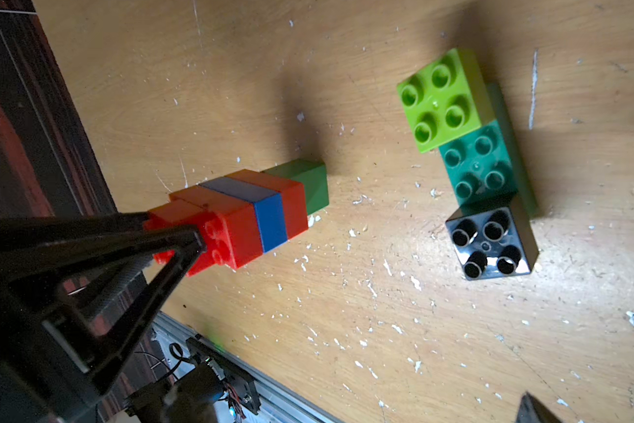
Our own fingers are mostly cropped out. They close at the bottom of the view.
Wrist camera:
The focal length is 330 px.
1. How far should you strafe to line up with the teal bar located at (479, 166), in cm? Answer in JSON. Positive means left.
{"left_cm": -5.6}
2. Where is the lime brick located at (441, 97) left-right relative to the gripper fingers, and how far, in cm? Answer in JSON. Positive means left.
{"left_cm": -3.3}
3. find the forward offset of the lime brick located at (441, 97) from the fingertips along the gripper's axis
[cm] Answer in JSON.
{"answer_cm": 8.6}
